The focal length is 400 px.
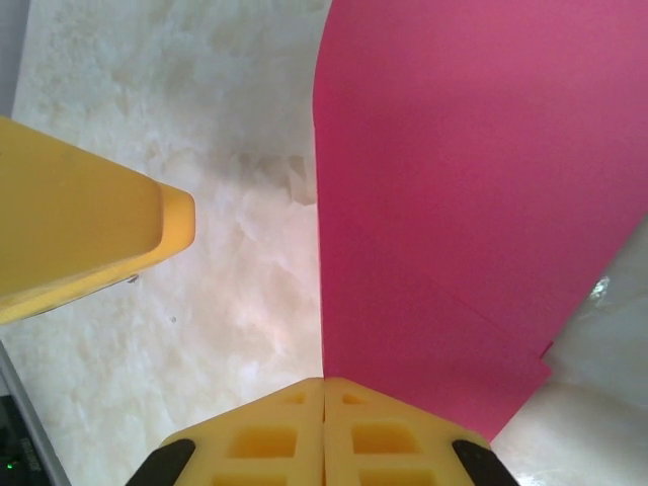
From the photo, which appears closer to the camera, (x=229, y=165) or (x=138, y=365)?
(x=229, y=165)

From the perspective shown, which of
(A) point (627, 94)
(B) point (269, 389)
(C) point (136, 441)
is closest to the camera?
(A) point (627, 94)

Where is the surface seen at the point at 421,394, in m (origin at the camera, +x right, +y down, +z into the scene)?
(0.031, 0.048, 0.128)

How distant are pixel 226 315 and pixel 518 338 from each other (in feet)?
0.443

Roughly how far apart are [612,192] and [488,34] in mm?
62

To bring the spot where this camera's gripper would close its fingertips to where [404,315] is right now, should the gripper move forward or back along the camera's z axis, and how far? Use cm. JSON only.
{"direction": "forward", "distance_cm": 4.2}

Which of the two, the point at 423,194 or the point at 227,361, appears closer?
the point at 423,194

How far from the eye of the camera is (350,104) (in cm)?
15.8

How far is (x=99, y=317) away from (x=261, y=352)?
0.565 feet

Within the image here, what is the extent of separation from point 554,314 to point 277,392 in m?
0.079

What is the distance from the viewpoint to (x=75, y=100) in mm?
345

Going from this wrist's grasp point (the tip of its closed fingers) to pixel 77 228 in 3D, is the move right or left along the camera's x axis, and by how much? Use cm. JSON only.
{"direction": "left", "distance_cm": 4.3}

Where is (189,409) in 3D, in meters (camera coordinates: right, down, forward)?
(-0.072, 0.087, 0.212)

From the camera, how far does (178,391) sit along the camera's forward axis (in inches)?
8.66

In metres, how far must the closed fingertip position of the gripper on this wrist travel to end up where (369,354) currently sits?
0.050

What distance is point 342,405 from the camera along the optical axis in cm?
7.5

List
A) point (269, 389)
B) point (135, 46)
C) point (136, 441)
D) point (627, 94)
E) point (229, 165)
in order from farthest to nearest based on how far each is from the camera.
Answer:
point (135, 46), point (136, 441), point (229, 165), point (269, 389), point (627, 94)

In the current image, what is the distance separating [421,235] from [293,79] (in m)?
0.097

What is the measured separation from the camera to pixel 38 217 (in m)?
0.063

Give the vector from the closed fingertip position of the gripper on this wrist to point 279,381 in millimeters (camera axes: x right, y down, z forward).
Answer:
(-20, 23, 80)

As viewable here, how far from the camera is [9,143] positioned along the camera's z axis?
0.205 ft

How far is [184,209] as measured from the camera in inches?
3.73

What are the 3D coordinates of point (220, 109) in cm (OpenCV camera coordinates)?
(-5.6, -7.4, 21.2)

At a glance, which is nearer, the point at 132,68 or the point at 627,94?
the point at 627,94

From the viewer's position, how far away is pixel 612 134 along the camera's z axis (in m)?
0.103

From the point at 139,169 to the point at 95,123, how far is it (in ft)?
0.296

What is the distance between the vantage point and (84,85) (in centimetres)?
33.4
